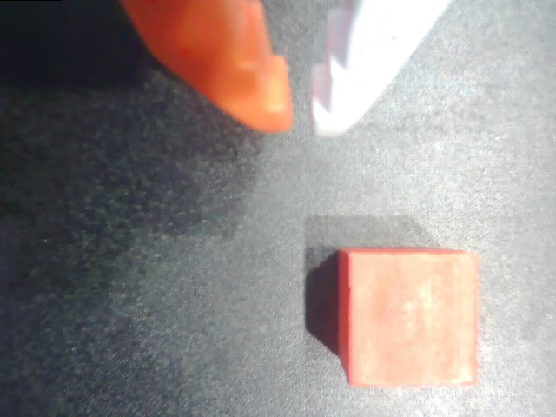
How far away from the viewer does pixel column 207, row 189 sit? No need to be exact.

Depth: 11in.

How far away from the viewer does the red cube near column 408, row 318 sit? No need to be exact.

Depth: 9in.

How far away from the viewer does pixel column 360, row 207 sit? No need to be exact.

Depth: 11in.

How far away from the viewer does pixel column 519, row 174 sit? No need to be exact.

Depth: 11in.

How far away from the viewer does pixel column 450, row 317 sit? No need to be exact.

Depth: 9in.

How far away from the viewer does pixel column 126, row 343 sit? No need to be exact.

Depth: 10in.

